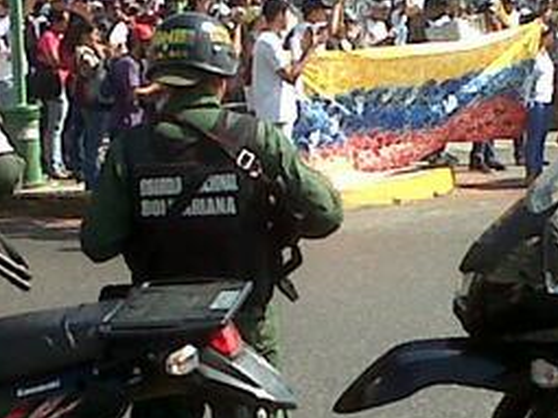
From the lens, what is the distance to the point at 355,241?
1228 cm

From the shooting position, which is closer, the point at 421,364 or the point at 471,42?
the point at 421,364

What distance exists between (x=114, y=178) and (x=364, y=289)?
5.44m

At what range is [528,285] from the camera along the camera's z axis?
415cm

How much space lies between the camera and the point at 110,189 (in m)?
4.83

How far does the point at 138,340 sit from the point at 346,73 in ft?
36.0

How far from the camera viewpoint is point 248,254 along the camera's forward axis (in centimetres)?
484

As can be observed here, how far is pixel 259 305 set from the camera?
4912 mm

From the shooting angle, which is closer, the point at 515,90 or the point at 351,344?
the point at 351,344

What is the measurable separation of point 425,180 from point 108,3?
821 centimetres

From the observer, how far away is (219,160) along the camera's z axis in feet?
15.7

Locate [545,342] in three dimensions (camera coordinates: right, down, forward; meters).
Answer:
(0.66, 0.33, 4.20)

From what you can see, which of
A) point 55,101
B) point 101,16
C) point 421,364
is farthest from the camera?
point 101,16

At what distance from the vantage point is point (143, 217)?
4816mm

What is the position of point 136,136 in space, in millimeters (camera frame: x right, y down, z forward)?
(-402, -204, 4862)

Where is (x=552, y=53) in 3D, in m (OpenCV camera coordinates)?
(2.85, -1.62, 17.74)

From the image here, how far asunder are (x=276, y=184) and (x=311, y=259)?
22.1 feet

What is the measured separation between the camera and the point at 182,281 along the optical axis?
4.76 m

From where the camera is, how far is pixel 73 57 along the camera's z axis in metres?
15.2

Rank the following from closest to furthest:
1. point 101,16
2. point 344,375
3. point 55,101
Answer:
point 344,375 < point 55,101 < point 101,16

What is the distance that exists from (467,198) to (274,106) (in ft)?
7.64

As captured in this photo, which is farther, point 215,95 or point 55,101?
point 55,101

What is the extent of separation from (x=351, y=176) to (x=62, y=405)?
10.8 meters
